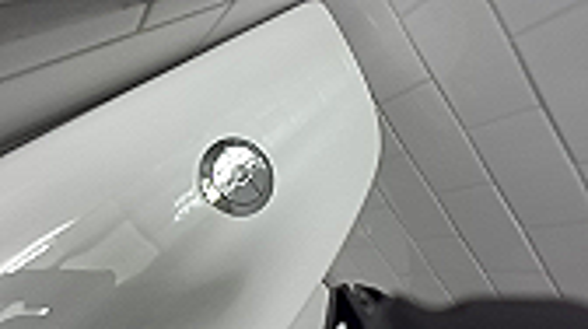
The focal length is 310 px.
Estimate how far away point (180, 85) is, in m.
0.224
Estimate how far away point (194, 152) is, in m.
0.215
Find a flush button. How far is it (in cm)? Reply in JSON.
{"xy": [232, 176], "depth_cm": 22.6}
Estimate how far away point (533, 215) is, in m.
0.378
